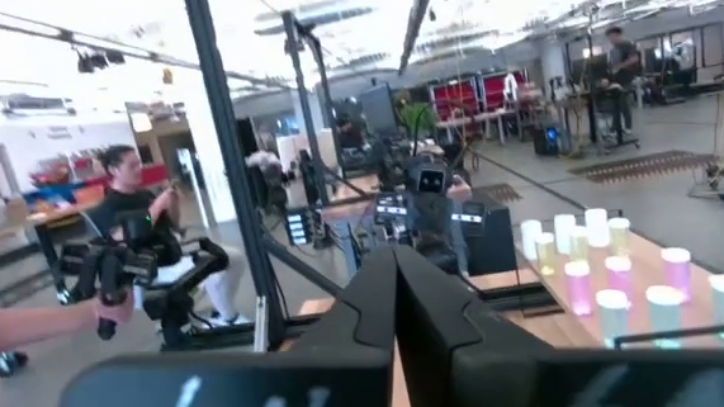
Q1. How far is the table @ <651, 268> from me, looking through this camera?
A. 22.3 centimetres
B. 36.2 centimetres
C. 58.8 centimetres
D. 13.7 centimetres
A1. C.

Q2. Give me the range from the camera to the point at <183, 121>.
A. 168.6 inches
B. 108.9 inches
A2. A.

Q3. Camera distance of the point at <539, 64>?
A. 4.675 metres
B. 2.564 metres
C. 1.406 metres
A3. A.

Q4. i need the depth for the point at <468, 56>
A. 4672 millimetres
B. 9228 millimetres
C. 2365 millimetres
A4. A.

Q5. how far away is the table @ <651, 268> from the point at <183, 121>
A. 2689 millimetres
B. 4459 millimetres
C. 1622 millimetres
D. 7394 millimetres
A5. B.

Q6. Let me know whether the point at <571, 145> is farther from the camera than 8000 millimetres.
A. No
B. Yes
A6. A.

